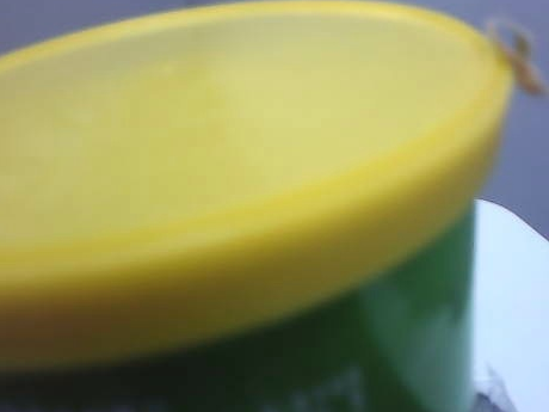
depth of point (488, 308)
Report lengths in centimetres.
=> 31.9 cm.
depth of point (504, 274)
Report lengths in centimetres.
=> 34.3 cm.
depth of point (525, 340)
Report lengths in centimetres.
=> 29.3 cm.
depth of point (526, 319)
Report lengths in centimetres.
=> 30.6 cm.
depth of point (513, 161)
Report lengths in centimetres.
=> 85.5 cm.
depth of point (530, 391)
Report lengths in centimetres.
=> 26.6 cm.
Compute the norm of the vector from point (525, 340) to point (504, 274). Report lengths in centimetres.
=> 5.9 cm.
